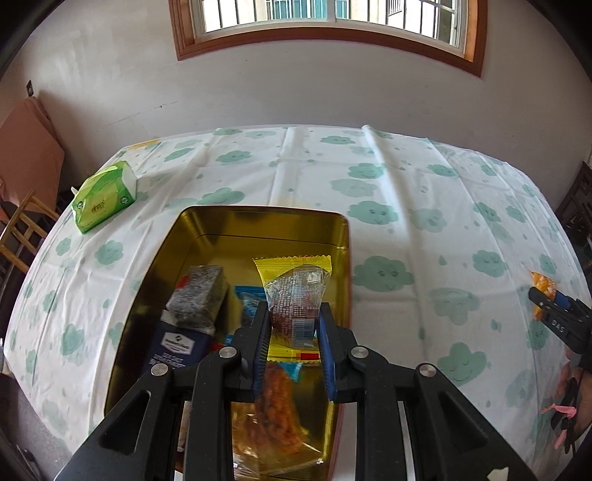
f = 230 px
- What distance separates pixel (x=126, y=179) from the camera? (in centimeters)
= 30.8
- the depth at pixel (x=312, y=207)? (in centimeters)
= 28.9
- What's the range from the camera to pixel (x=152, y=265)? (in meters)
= 0.181
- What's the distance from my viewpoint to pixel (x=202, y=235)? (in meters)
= 0.254
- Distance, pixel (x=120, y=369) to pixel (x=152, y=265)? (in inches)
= 3.9
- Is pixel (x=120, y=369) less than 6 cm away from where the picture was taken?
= no
